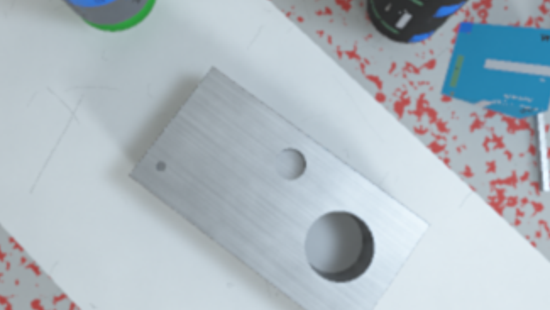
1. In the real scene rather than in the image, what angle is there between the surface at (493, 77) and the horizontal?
around 32°
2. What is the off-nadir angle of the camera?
around 4°
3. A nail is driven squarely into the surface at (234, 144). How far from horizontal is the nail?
around 90°
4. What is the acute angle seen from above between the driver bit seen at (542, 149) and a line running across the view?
around 90°
